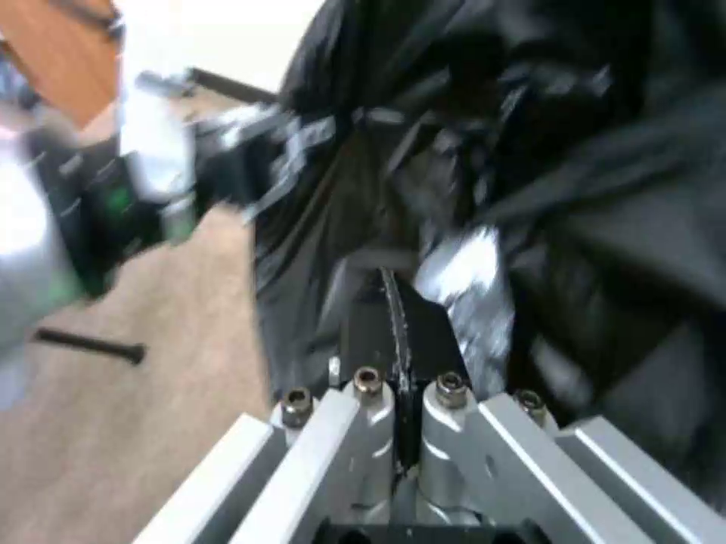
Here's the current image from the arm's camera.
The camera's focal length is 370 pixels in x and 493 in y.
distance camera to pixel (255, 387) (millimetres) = 684
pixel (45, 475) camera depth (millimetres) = 755
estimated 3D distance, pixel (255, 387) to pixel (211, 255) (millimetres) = 325
